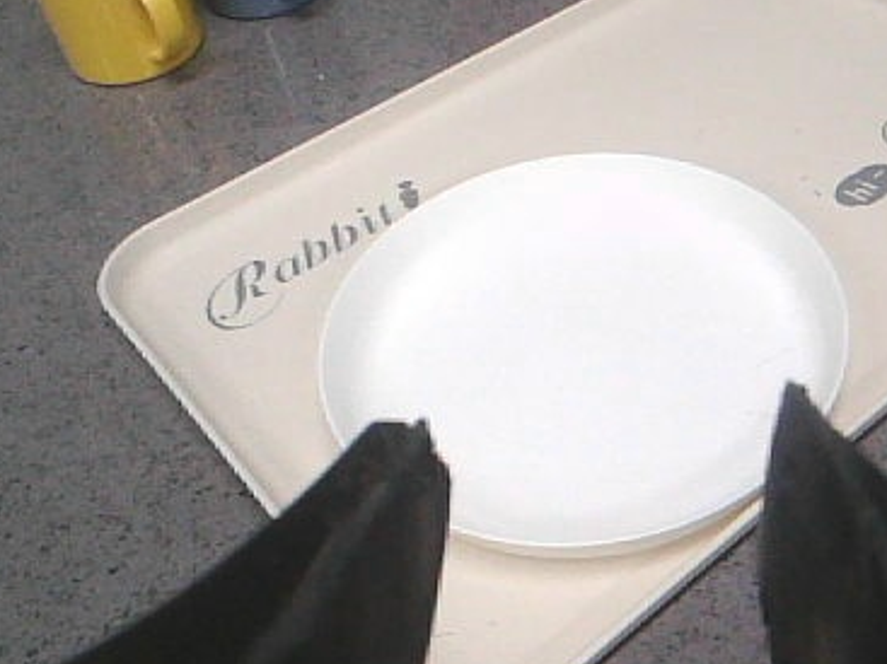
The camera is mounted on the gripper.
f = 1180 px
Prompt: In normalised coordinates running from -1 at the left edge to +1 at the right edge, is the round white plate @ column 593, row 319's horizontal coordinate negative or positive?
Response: Positive.

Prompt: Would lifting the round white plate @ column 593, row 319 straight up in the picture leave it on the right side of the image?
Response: Yes.

